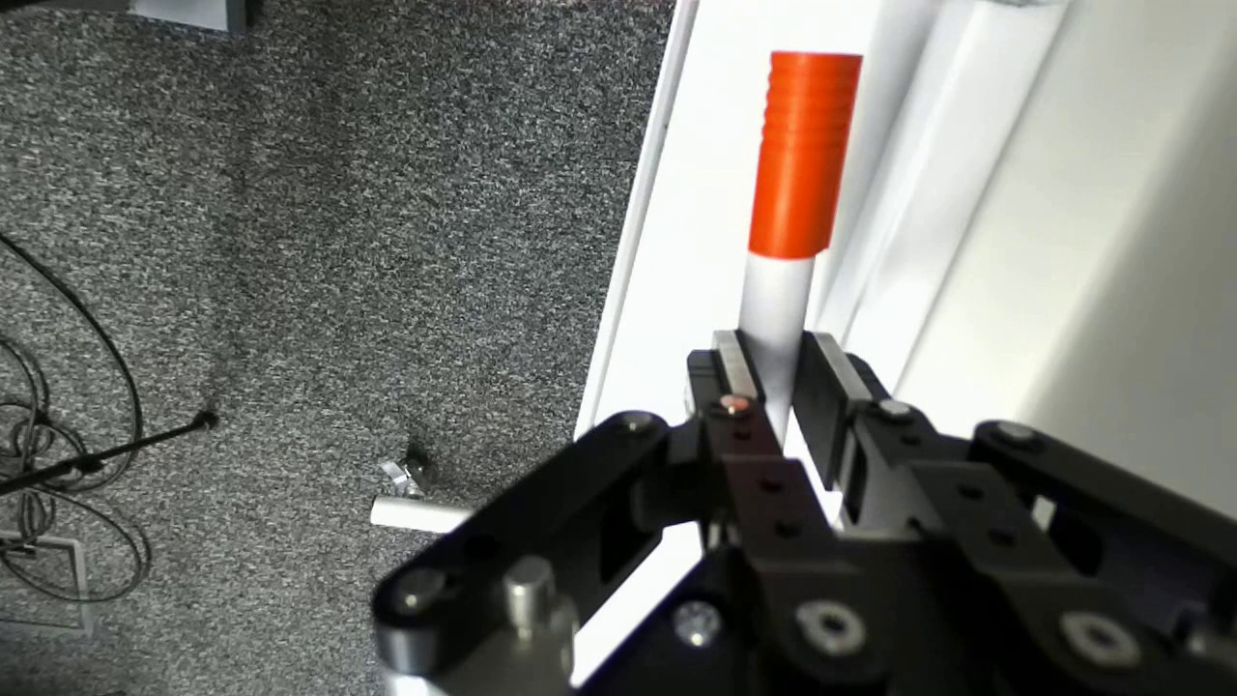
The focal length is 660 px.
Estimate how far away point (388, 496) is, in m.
0.977
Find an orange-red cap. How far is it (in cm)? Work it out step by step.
Position in the image: (814, 78)
Endpoints: (791, 258), (816, 53)
Apparent size = √((816 - 791)² + (258 - 53)²) = 207 px
Physical size ≈ 4.5 cm
Distance from the camera = focal length × physical size / apparent size = 660 × 4.5 / 207 = 14.3 cm
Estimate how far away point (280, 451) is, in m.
1.026
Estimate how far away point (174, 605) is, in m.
1.146
